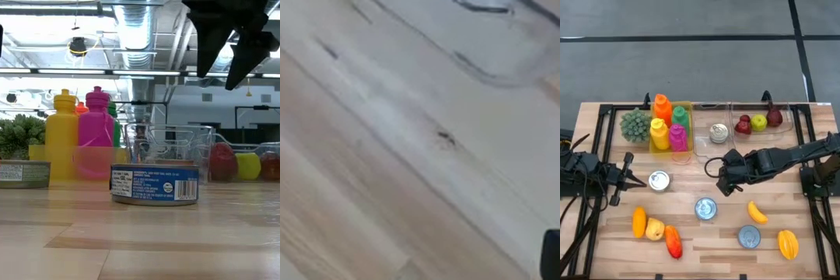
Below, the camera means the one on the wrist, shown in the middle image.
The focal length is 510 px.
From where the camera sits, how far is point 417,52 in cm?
27.7

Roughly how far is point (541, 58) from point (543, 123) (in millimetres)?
34

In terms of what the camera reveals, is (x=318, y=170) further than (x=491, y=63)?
No

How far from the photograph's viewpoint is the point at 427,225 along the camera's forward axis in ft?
0.87

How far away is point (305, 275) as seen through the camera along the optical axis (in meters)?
0.25

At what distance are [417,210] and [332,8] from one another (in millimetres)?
115

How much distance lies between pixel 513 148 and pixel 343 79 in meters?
0.10

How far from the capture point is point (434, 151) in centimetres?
27.1

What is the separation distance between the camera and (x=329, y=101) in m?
0.27

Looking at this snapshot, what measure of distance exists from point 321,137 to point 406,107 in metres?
0.05

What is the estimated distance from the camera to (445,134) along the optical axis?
0.27 m

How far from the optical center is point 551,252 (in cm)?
11.0

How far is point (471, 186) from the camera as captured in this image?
27.2 cm

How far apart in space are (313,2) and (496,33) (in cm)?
9.8

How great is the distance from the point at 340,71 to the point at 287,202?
74 mm

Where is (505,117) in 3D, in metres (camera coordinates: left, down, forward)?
(-0.043, -0.012, 0.280)

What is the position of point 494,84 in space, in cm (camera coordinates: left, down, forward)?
(-3.8, -2.9, 28.1)

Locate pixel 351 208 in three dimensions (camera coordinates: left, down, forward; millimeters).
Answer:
(35, 35, 260)

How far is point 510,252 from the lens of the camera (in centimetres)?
27.1

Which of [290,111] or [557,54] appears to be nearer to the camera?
[290,111]
